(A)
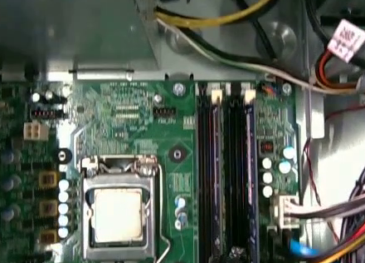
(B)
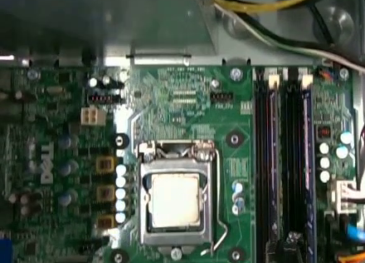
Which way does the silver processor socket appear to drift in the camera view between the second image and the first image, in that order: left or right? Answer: Left
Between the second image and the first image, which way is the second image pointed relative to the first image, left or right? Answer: Left
